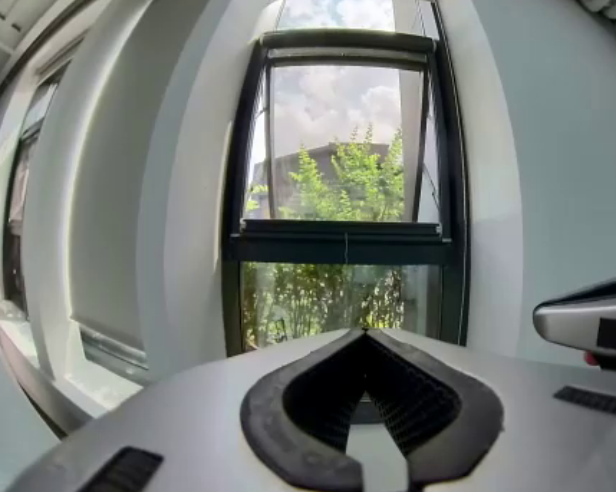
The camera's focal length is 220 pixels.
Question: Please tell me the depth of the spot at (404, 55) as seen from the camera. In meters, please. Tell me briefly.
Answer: 0.605m, roughly.

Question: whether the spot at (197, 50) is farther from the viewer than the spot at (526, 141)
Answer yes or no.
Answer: yes

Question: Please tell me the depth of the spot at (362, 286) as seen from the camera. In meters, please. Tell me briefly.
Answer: Somewhere near 0.761m.

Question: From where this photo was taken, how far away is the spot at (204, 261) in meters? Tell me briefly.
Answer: Roughly 0.586m.

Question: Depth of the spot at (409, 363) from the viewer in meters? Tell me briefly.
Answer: Depth: 0.070m.

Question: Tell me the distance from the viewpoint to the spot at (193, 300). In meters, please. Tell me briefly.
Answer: 0.536m from the camera.

